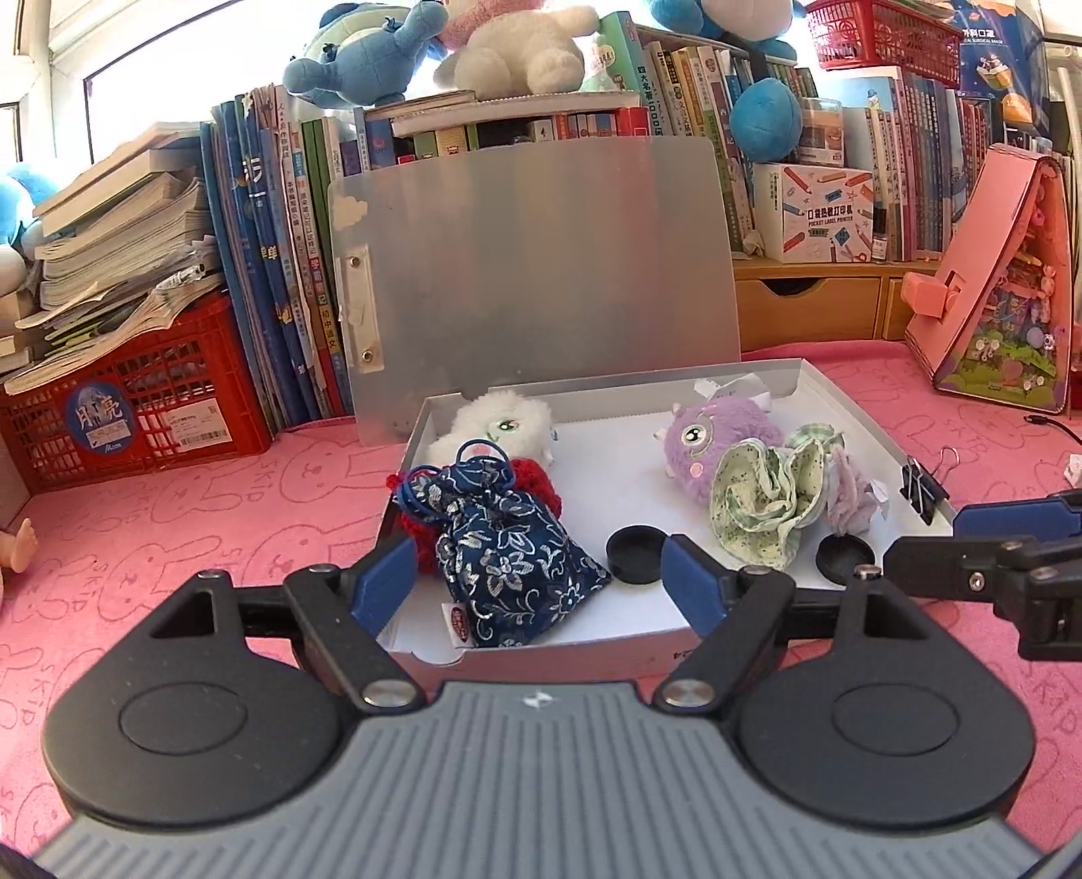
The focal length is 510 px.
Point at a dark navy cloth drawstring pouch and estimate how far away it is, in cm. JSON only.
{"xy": [508, 562], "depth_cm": 20.5}
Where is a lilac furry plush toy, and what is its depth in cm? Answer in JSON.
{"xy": [700, 435], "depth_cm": 28.4}
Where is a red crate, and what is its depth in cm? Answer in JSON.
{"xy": [152, 404], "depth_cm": 35.4}
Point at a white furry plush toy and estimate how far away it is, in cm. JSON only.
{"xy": [520, 53], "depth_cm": 35.9}
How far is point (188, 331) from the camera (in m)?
0.333
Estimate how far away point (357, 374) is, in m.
0.372
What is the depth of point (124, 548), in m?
0.283
